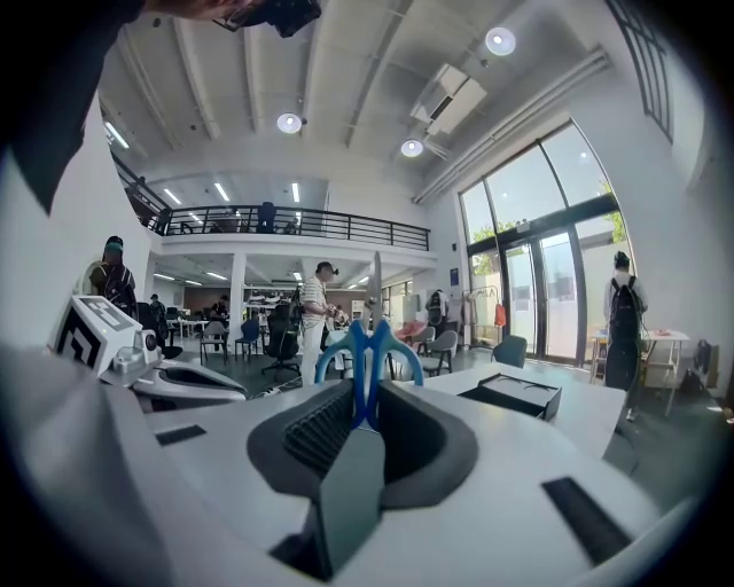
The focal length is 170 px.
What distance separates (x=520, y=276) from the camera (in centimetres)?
299.7

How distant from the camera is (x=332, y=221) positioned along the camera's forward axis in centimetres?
454.8

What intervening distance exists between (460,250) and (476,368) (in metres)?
4.22

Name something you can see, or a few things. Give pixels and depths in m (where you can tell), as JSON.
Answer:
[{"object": "container", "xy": [512, 396], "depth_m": 0.395}, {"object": "scissors", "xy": [367, 365]}]

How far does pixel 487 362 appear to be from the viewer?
3024 millimetres

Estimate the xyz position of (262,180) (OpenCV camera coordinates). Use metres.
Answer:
(-3.691, -3.909, 4.728)

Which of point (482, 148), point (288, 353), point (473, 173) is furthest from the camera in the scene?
point (473, 173)

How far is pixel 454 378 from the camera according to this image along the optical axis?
0.73 meters

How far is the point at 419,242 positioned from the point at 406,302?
2066 mm

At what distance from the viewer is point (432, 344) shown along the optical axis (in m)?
2.23

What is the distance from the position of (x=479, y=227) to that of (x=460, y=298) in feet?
6.50

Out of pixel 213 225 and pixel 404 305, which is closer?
pixel 213 225

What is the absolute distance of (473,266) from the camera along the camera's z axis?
419.8 centimetres

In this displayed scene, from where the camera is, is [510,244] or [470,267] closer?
[510,244]

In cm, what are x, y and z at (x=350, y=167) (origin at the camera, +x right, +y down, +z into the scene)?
(-63.0, -411.4, 486.5)

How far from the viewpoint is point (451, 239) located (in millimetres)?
4560

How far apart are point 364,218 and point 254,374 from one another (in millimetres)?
4565

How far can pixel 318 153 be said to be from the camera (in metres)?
4.56
